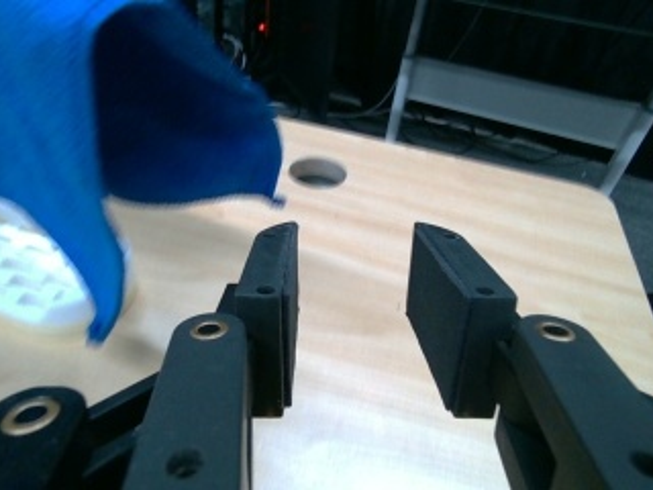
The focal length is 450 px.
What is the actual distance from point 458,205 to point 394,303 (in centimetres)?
13.0

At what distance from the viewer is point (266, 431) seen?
8.01 inches

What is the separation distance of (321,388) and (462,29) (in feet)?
5.878

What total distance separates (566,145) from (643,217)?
44.3cm

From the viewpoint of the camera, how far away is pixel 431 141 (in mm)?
1872

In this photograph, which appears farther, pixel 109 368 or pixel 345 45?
pixel 345 45

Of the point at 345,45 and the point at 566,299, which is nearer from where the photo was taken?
the point at 566,299

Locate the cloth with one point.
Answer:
[39,113]

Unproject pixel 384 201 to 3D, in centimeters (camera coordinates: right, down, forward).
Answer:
(4.7, -3.5, 35.9)

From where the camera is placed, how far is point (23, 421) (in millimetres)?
56

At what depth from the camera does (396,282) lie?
0.940ft

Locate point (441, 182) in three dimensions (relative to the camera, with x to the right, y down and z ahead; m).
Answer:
(0.100, -0.054, 0.387)

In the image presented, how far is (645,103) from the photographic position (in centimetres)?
131.5

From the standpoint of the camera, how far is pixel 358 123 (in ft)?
6.374

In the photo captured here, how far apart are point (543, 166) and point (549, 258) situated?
5.465 feet

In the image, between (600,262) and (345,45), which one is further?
(345,45)

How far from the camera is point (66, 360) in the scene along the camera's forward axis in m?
0.221

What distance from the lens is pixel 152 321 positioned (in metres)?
0.245
